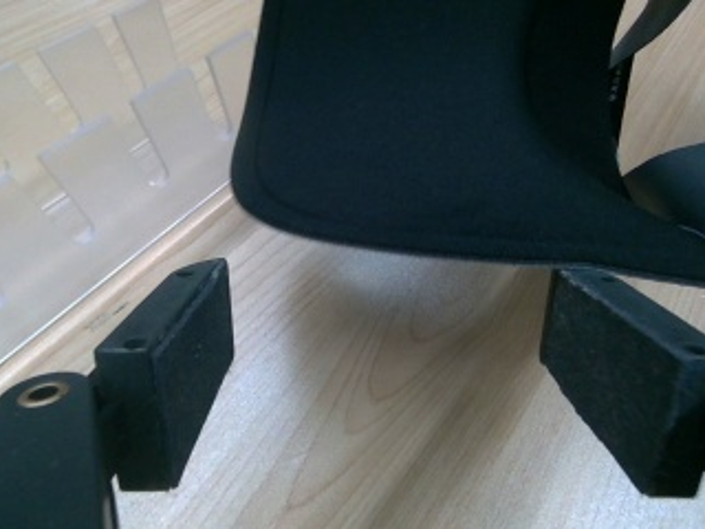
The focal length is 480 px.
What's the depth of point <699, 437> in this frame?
7.7 cm

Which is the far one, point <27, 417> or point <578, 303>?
point <578, 303>

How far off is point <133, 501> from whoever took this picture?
16.8 cm

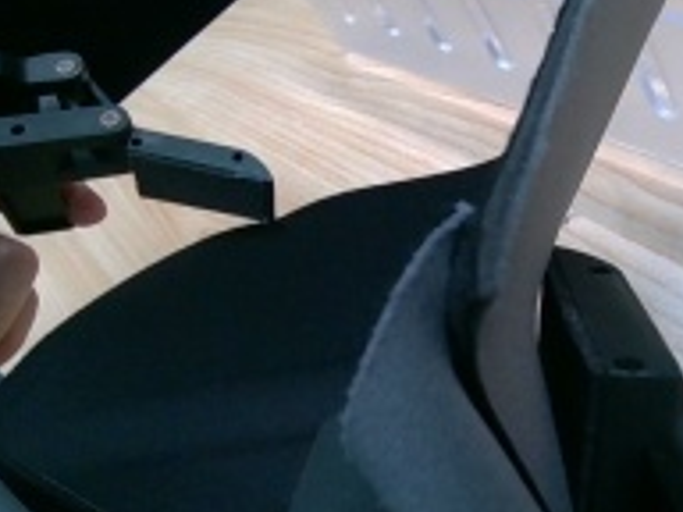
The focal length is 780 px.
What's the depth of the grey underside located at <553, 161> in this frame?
8.1 cm

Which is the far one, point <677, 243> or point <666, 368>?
point <677, 243>

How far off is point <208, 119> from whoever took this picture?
46.0 cm

